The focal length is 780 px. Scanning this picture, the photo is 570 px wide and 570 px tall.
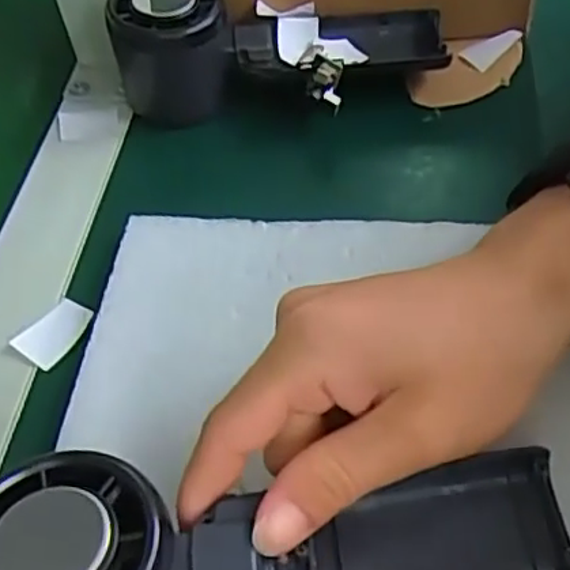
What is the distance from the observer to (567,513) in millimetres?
243

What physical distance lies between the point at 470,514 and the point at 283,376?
0.071m

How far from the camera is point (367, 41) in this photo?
403mm

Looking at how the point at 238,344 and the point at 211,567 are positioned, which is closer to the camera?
the point at 211,567

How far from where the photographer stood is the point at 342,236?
0.325 m

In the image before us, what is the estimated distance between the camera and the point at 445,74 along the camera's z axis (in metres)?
0.393

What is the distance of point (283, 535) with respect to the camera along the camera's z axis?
21.5 cm

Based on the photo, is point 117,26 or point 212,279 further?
point 117,26

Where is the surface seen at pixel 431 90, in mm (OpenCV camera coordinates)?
(75, -99, 390)

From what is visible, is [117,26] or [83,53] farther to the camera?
[83,53]

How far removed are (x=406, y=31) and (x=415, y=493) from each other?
0.254m

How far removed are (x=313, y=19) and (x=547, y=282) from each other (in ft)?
0.704

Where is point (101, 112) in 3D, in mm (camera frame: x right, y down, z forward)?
(-94, -89, 408)

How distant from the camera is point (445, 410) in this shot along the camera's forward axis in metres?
0.217

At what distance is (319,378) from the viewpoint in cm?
21.4

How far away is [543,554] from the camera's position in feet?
0.710

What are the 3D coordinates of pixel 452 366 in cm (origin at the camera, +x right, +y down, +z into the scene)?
(4.7, 2.3, 21.6)

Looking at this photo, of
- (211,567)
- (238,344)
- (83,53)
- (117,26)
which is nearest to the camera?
(211,567)

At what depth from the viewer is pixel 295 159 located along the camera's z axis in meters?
0.390

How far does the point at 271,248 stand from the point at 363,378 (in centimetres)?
12.0

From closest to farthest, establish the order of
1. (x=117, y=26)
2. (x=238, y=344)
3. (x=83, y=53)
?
(x=238, y=344), (x=117, y=26), (x=83, y=53)

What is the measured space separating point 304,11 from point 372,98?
56 millimetres

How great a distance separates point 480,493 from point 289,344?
75 mm
